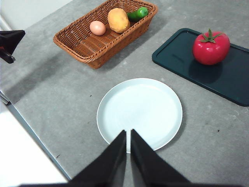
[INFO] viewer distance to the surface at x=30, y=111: 46.0 cm.
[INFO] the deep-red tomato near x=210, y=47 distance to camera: 39.0 cm.
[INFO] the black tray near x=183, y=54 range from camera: 47.5 cm.
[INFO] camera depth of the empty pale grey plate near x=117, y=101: 42.2 cm.
